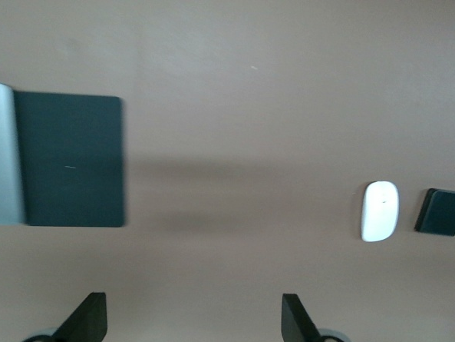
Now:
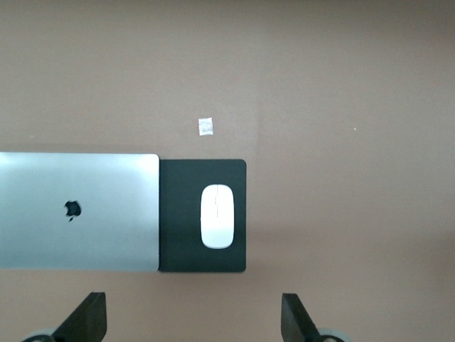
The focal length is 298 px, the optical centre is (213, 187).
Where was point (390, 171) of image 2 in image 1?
[290, 122]
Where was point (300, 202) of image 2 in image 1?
[187, 151]
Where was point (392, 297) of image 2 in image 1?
[281, 253]
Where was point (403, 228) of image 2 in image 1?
[299, 185]
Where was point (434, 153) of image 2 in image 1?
[339, 104]
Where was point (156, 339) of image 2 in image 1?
[30, 294]
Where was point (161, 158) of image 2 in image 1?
[16, 90]
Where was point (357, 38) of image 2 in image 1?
out of view
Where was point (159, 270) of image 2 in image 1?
[27, 223]
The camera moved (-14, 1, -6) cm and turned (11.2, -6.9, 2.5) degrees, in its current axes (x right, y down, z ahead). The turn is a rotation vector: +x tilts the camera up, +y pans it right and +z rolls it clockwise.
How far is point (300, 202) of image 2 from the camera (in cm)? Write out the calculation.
In image 1: (187, 151)
Lens distortion: small
Corrected for the turn = (187, 151) rotated by (-11.2, 6.9, -2.5) degrees = (223, 210)
Disparity in x = 223 - 300 = -77 px
Pixels from centre = 223 - 213 = 10 px
Depth = (focal length * move right - pixels from centre * move ahead) / disparity = (298 * (-14) - 10 * (-6)) / (-77) = (-4172 - (-60)) / (-77) = -4112 / (-77) = 53.4 cm
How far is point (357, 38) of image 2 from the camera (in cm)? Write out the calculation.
In image 1: out of view, so can't triangulate
Depth ≈ 50.6 cm
